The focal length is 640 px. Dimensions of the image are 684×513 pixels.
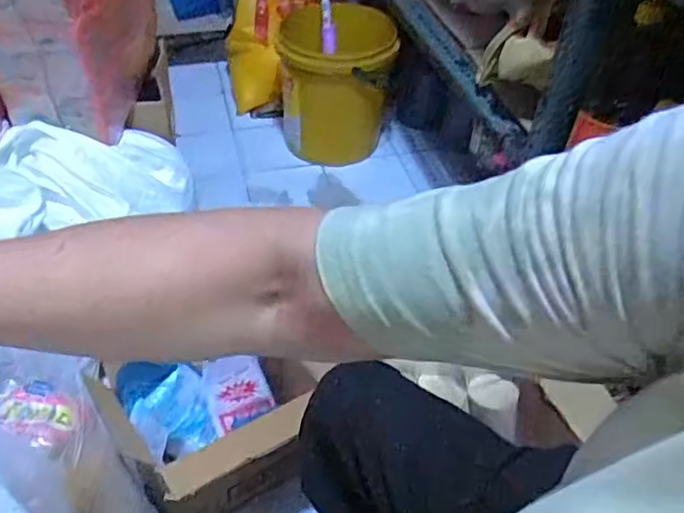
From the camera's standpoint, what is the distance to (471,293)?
259 millimetres

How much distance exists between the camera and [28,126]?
1.05m

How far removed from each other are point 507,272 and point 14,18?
941 millimetres

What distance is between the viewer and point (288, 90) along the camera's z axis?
146.5cm

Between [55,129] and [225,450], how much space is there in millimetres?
617

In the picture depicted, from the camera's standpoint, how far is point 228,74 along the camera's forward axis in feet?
6.37

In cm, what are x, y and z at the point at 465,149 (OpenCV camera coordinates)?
(30.7, -26.9, 166.6)

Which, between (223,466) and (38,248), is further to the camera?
(223,466)

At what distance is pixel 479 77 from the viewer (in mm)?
1171

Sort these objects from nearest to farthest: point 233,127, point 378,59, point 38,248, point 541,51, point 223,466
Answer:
1. point 38,248
2. point 223,466
3. point 541,51
4. point 378,59
5. point 233,127

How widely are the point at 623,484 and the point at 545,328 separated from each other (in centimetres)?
6.2

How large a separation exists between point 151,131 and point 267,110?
1.978ft

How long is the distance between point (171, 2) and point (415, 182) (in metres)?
1.24

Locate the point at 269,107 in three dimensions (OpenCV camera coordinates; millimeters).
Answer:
(-203, -414, 1779)

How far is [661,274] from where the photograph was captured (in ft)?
0.73

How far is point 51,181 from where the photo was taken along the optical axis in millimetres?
1022

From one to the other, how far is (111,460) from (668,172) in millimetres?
645

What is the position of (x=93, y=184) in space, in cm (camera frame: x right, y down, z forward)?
(-42.1, -12.3, 105.5)

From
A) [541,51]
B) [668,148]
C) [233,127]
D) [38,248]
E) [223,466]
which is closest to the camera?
[668,148]

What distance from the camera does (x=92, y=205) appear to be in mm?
1047

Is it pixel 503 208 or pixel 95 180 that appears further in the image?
pixel 95 180

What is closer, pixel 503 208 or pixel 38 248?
pixel 503 208

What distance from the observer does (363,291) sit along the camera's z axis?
0.28 metres
